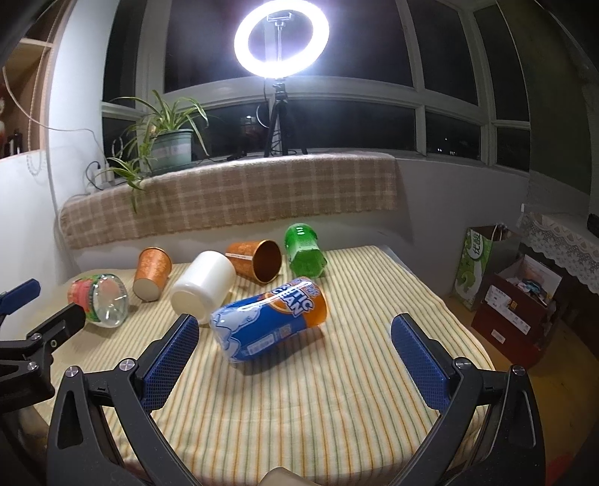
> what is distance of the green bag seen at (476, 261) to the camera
approx. 531 millimetres
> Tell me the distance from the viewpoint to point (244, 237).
approx. 497 millimetres
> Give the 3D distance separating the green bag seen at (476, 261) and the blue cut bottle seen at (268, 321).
approx. 645 millimetres
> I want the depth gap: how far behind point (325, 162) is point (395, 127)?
approx. 701 millimetres
